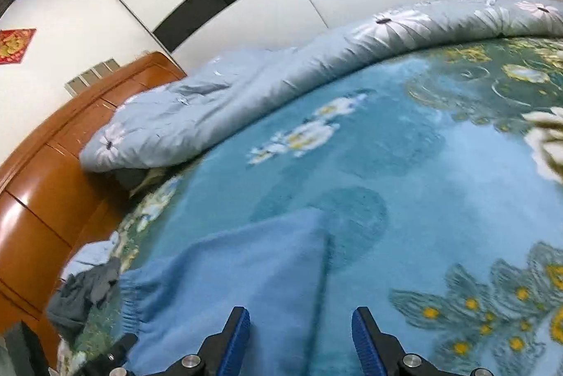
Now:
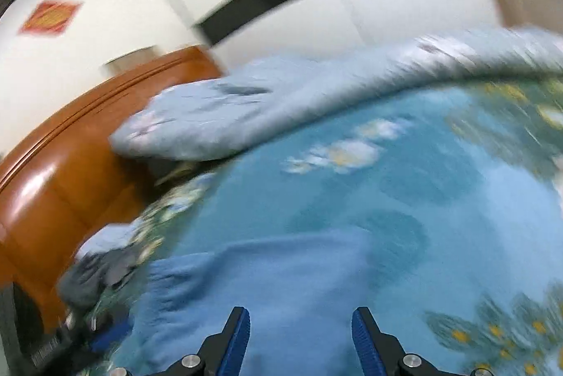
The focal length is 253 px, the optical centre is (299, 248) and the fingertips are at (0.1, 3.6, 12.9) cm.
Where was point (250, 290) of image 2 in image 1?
[214, 287]
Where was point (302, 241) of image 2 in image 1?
[262, 229]
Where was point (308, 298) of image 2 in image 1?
[267, 286]
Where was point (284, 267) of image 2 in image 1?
[245, 258]
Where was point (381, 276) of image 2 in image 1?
[340, 257]
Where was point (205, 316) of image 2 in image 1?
[174, 322]
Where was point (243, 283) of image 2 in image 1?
[206, 281]
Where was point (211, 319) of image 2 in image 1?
[180, 325]
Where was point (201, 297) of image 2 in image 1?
[170, 303]
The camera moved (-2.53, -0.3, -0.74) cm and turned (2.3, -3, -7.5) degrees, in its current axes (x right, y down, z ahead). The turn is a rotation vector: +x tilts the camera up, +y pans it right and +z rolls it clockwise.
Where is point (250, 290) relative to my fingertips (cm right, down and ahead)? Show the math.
Match in image 1: (214, 287)
Lens distortion: too large to triangulate
Depth: about 21.1 cm
Right of the camera = (x - centre x) * depth / focal length = (250 - 299) * 21.1 / 253 = -4.1 cm
Down from the camera = (y - centre y) * depth / focal length = (290 - 248) * 21.1 / 253 = 3.5 cm
From the fingertips = (right, down, depth) - fingertips = (-4.1, 3.5, 21.1) - (0.1, 3.6, 12.9) = (-4.2, -0.1, 8.2) cm
If I closed now, would that point be between the fingertips? no
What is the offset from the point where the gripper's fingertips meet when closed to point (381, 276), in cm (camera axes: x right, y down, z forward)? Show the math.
Match in image 1: (340, 257)
Lens distortion: too large to triangulate
Depth: about 19.7 cm
Right of the camera: about 6.7 cm
Down from the camera: about 2.3 cm
From the fingertips = (right, down, depth) - fingertips = (6.7, 2.3, 19.7) - (0.1, 3.6, 12.9) = (6.6, -1.3, 6.8) cm
If I closed now, would that point be between the fingertips? no
